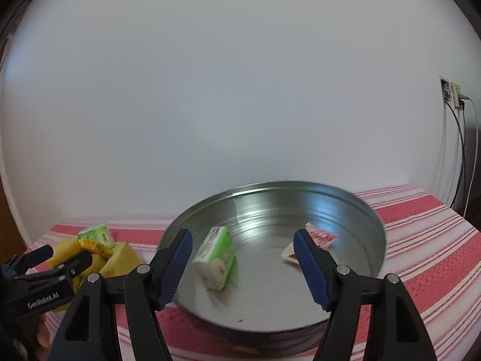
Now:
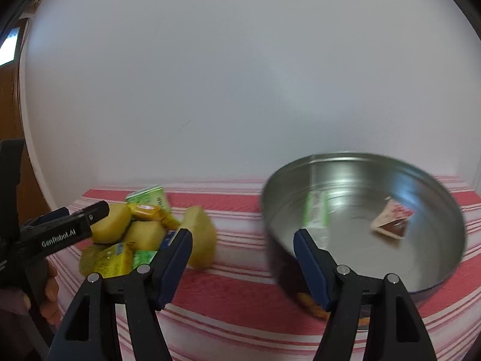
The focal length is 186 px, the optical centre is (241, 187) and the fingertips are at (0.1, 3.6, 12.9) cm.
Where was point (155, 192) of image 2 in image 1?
[100, 228]
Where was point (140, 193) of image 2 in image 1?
[89, 230]
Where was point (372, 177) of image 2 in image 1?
[291, 203]
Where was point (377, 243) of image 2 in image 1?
[288, 272]
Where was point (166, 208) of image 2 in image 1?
[110, 243]
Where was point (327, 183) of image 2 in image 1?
[243, 215]
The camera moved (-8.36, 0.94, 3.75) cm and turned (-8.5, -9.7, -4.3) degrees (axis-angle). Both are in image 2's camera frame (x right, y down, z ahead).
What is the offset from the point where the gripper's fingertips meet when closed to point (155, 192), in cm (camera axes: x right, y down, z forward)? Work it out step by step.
In image 1: (100, 228)
Lens distortion: too large to triangulate
Estimated depth ≈ 30.4 cm
Right of the camera ≈ -15.3 cm
Down from the camera ≈ 0.8 cm
From the fingertips = (right, down, depth) - fingertips = (-15.3, 0.8, 30.4) - (0.1, 3.6, 12.9) = (-15.4, -2.8, 17.5) cm
If I closed now, would that point be between the fingertips? no
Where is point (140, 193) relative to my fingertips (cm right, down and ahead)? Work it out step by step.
In image 1: (89, 230)
Lens distortion: too large to triangulate
Estimated depth ≈ 29.8 cm
Right of the camera ≈ -18.1 cm
Down from the camera ≈ 1.2 cm
From the fingertips = (right, down, depth) - fingertips = (-18.1, 1.2, 29.8) - (0.1, 3.6, 12.9) = (-18.2, -2.4, 16.9) cm
If I closed now, would that point be between the fingertips? no
